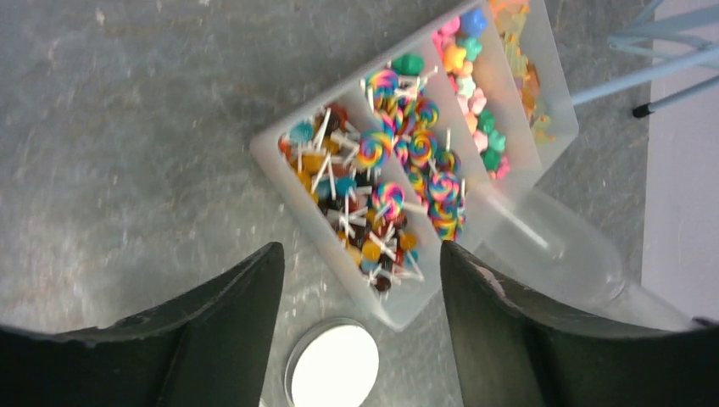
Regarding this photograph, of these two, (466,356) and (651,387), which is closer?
(651,387)

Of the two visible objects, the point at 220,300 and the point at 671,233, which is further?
the point at 671,233

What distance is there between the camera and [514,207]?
33.2 centimetres

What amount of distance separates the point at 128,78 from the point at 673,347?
263 mm

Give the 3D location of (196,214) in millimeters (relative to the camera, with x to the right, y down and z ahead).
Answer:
(-113, 6, 243)

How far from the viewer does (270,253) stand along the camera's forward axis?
129 millimetres

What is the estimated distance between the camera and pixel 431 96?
295 mm

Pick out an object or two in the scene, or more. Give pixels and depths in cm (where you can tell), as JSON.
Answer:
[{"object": "clear plastic tray", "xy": [397, 313]}, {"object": "candies", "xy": [388, 199], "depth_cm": 27.6}]

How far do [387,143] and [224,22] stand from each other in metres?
0.134

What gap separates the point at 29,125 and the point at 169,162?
6.8cm

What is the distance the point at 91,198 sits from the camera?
8.33 inches

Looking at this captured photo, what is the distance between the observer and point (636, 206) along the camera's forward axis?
1.995 feet

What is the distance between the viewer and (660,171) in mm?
621

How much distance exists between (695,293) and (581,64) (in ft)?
1.507

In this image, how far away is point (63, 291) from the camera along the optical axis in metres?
0.209

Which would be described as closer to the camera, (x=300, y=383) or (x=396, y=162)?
(x=396, y=162)

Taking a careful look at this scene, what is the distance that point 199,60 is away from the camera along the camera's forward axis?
234 millimetres

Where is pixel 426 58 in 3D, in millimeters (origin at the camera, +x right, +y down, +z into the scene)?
(45, -109, 274)
